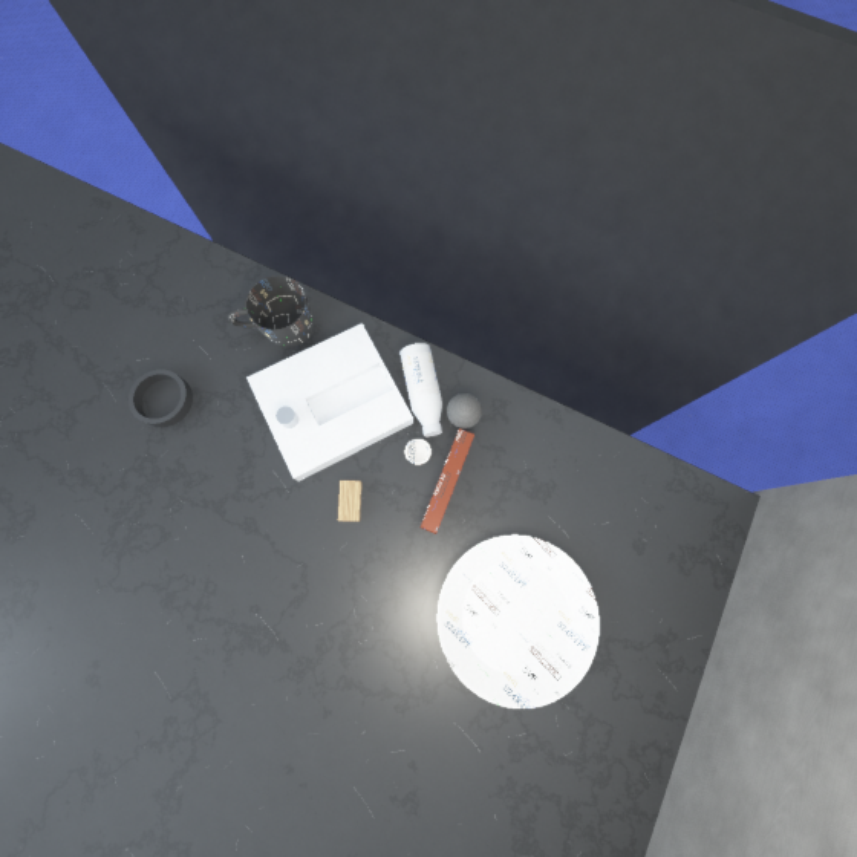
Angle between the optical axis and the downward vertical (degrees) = 14
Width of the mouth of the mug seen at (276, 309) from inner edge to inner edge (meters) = 0.093
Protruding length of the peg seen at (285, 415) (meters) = 0.027
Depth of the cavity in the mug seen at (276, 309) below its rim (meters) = 0.074
